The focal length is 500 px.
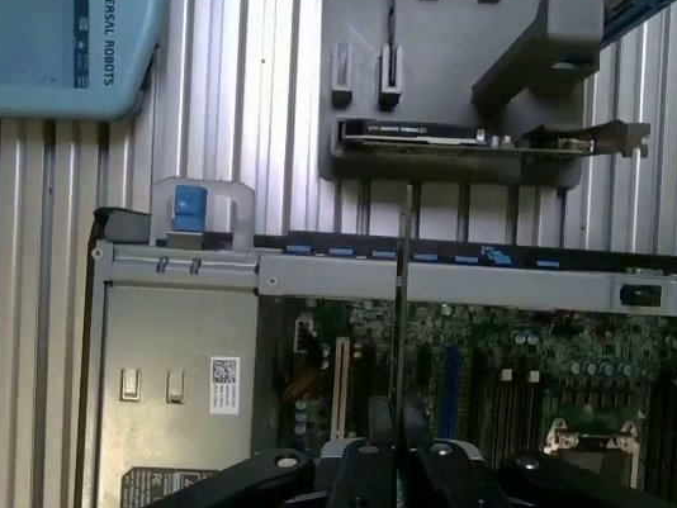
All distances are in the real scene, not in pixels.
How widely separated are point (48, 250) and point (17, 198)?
1.80 inches

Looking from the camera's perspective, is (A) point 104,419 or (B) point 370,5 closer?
(A) point 104,419

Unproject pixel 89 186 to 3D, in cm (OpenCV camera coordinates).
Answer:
(-18.8, -5.1, 38.3)

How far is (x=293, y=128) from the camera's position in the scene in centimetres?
38.8

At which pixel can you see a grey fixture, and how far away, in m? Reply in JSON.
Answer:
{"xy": [445, 66], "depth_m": 0.383}

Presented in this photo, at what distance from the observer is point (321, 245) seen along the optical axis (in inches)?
14.65

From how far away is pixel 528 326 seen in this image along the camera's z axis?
372mm

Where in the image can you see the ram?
(401, 319)

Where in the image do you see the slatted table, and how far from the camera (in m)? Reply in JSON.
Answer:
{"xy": [256, 93], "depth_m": 0.387}

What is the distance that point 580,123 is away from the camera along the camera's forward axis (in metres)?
0.39

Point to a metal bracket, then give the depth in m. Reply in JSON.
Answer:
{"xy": [615, 138], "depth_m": 0.281}

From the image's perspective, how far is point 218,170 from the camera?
38.6 centimetres

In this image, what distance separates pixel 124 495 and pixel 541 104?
1.237 feet

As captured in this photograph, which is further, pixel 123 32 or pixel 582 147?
pixel 123 32

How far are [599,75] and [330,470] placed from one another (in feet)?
1.34

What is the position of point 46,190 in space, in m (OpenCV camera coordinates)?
(-0.221, -0.048, 0.383)

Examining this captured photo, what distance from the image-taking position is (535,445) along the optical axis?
36.8 cm

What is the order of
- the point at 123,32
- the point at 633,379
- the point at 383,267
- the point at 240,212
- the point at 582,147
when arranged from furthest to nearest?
the point at 633,379 → the point at 123,32 → the point at 582,147 → the point at 240,212 → the point at 383,267

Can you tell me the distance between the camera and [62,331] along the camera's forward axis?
15.02 inches

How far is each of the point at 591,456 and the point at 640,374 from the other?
7.4 cm

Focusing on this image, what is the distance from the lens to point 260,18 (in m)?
0.39
